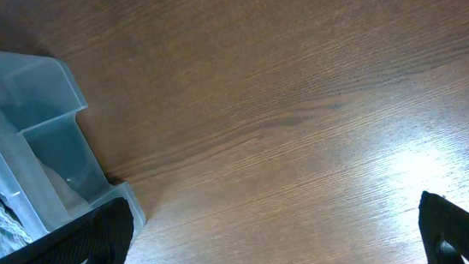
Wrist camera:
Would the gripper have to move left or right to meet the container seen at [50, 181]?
left
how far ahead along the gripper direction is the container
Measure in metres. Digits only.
0.120
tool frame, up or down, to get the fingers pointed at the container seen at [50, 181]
down
